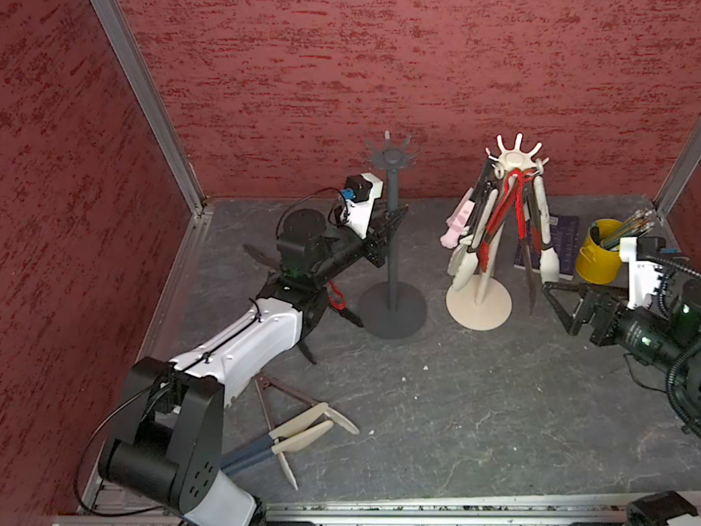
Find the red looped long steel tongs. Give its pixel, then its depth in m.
(519, 176), 0.709 m
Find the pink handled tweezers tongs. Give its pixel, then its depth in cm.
(458, 220), 79.6 cm
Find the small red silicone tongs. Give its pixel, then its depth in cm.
(516, 176), 70.3 cm
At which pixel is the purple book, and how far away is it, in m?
(567, 228), 1.167 m
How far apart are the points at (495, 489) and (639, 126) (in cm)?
82.0
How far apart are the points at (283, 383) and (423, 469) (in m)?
0.30
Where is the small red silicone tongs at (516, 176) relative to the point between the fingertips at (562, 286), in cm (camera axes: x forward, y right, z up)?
1.1, -6.2, 15.7
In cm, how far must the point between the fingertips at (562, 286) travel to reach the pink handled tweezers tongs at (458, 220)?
19.9
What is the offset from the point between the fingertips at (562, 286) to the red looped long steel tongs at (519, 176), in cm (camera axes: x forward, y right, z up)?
1.8, -5.7, 15.8
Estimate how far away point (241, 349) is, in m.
0.53
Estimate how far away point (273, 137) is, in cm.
111.3
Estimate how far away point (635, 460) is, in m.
0.85
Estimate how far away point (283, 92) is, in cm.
102.4
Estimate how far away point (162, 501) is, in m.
0.45
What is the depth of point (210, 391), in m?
0.46
